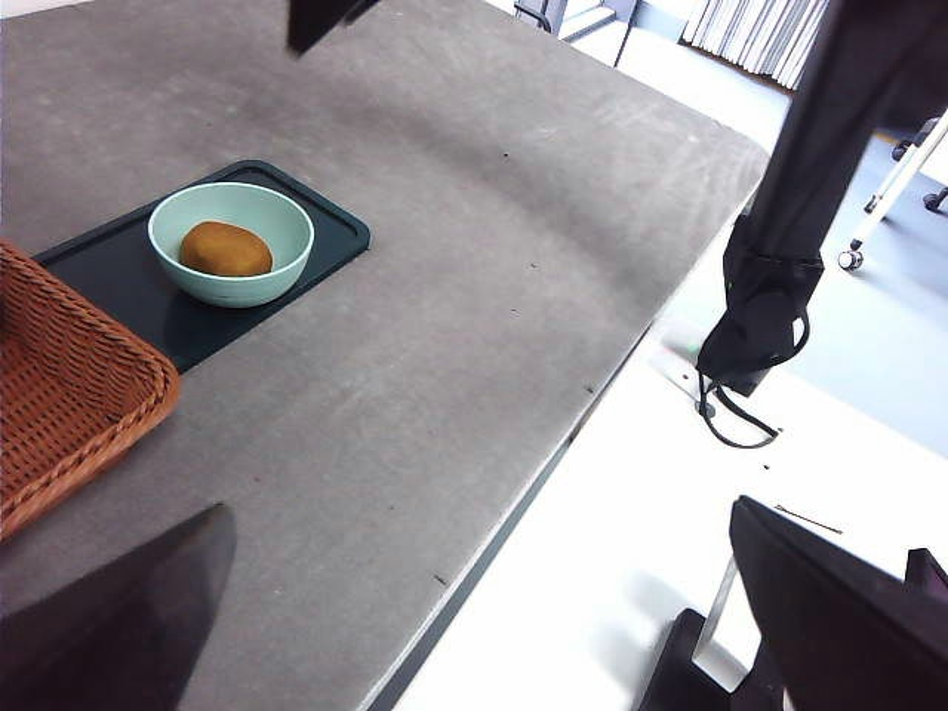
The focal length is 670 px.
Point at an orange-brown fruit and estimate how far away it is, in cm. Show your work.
Position in the image: (227, 249)
Edge pixels: (183, 241), (271, 259)
Span in pixels = √((271 - 183)² + (259 - 241)²) = 90 px
Actual span ≈ 6.7 cm
Depth = focal length × actual span / span in pixels = 670 × 6.7 / 90 = 49.9 cm
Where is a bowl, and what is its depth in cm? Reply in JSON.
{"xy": [239, 289], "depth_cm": 50.7}
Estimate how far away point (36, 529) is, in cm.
39.7
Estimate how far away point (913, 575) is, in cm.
40.7
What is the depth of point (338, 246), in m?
0.622
